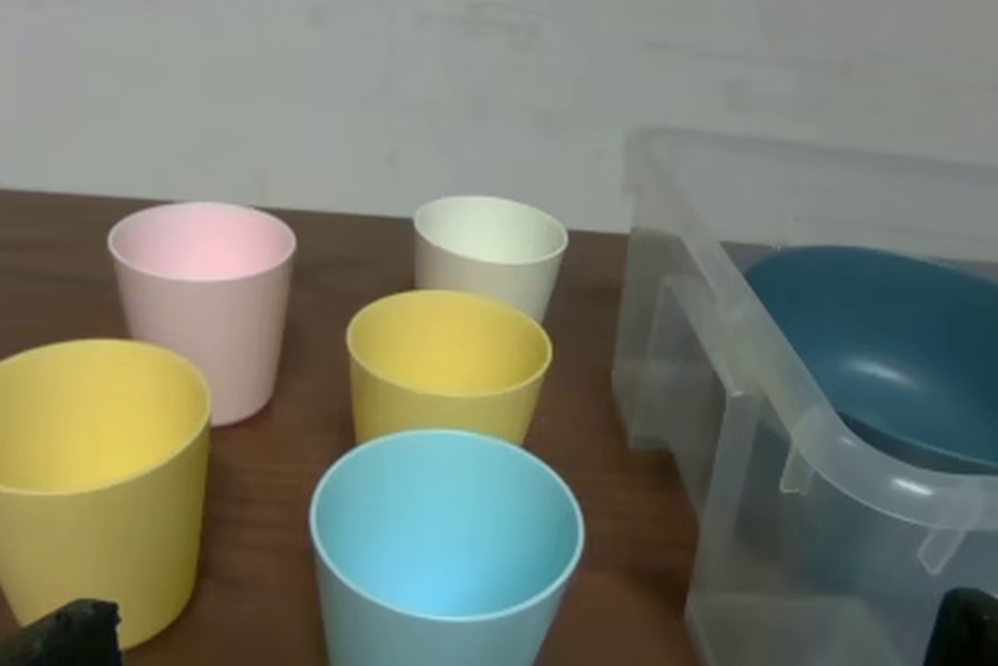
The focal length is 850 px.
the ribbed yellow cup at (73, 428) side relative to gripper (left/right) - left
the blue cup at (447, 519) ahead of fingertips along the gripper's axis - 15.1 centimetres
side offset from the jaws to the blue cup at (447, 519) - left by 2.0 centimetres
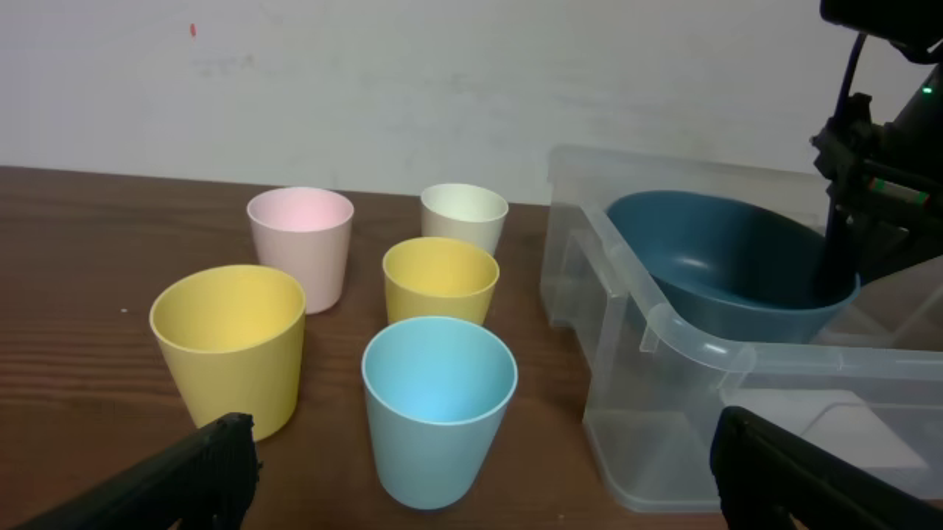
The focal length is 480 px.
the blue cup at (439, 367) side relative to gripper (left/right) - left
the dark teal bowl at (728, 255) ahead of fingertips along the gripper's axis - 29.5 centimetres
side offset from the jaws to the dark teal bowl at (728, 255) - right by 21.4 centimetres
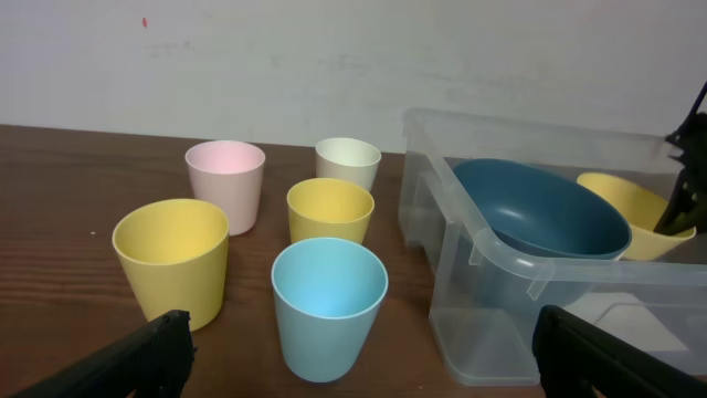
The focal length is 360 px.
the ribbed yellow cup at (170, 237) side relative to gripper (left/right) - left
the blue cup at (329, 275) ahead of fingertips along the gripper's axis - 15.1 centimetres
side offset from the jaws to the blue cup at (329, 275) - left by 2.0 centimetres
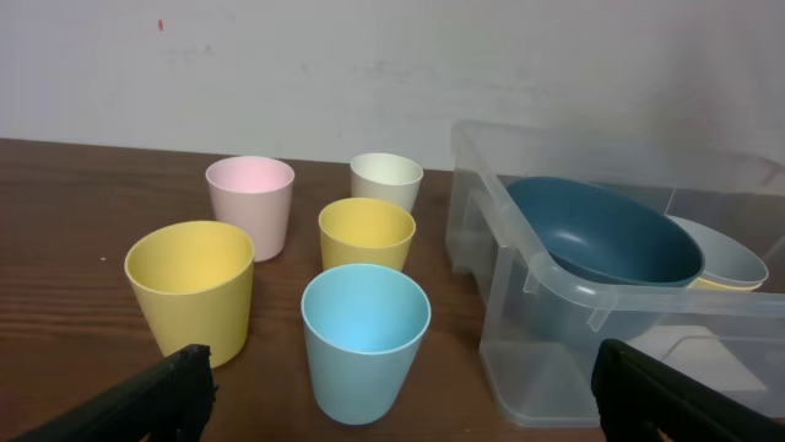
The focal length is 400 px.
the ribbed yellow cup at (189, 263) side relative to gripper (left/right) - left
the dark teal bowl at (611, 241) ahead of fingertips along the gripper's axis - 28.0 centimetres
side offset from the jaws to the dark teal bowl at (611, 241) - right by 21.8 centimetres
